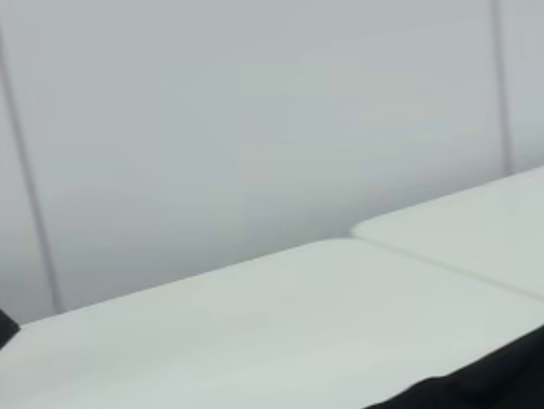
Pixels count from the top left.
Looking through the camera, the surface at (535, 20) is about thirty-nine inches away.
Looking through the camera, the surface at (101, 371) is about twenty-seven inches away.
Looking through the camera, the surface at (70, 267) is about thirty-four inches away.
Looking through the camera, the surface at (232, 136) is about thirty-five inches away.
